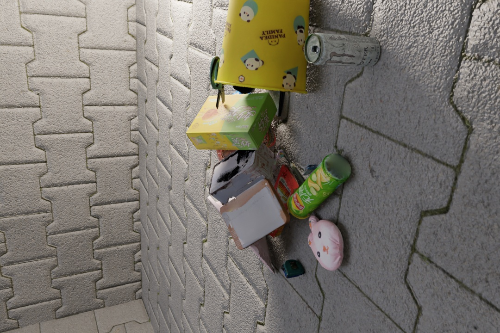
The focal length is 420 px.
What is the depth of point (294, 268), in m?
1.17
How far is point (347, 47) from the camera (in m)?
0.80
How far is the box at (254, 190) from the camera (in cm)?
114.3
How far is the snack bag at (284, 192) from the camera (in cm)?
120.7
